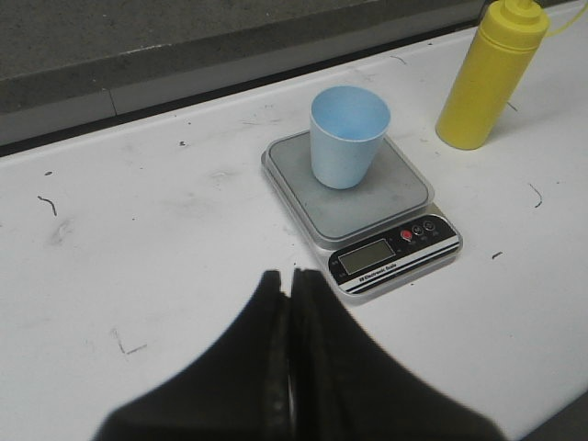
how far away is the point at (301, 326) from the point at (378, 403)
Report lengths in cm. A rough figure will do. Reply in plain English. Straight-line distance, the point at (378, 403) to the point at (301, 326): 4 cm.
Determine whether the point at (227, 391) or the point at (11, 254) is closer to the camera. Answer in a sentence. Weighing the point at (227, 391) against the point at (11, 254) for camera distance, the nearer is the point at (227, 391).
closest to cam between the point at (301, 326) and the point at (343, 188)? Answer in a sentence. For the point at (301, 326) versus the point at (343, 188), closer to the camera is the point at (301, 326).
